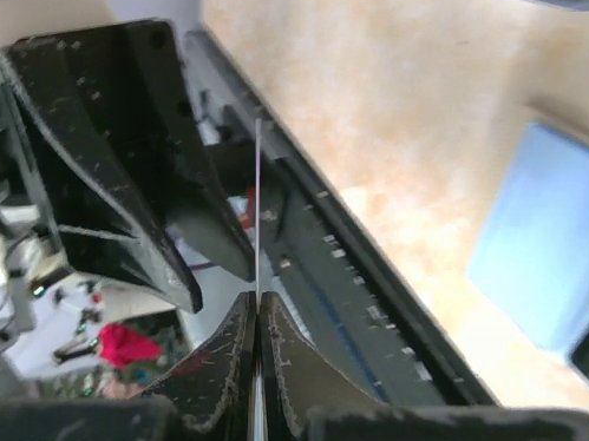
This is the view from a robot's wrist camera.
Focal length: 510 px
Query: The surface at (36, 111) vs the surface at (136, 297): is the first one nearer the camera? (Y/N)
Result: Y
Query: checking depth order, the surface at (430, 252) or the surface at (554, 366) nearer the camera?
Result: the surface at (554, 366)
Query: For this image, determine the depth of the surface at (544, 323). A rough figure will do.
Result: 25 centimeters
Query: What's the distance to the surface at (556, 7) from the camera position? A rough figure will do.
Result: 23 centimeters
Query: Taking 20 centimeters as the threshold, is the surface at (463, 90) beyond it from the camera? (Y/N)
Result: Y
